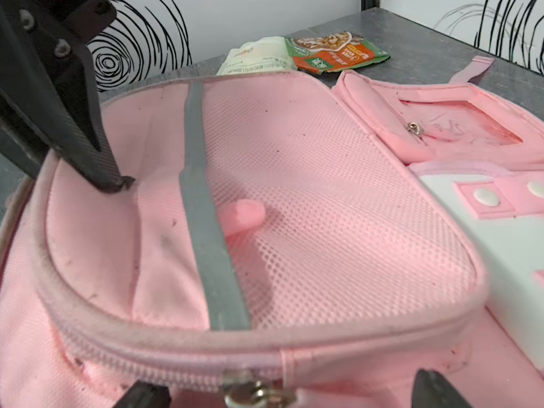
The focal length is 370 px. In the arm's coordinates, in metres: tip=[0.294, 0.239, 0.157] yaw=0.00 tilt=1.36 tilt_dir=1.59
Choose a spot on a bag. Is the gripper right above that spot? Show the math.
Bag: at (280, 265)
Spot straight below the gripper: (284, 389)
Gap right in the picture ~ -0.001 m
Gap up in the picture ~ 0.034 m
Picture right, in the arm's axes = (cos(yaw), sin(yaw)) = (cos(0.00), sin(0.00)) = (1.000, 0.000)
Picture up, in the arm's axes = (-sin(yaw), cos(yaw)) = (0.000, 1.000)
Move = gap right * picture right + gap up * picture up = -0.001 * (1.000, 0.000) + 0.034 * (0.000, 1.000) = (-0.001, 0.034) m
New position = tip + move = (0.294, 0.239) + (-0.001, 0.034) = (0.293, 0.273) m
Distance to move = sqrt((-0.001)**2 + 0.034**2) = 0.034 m
Lined up (within 0.02 m)? 0.034 >= 0.02, so no
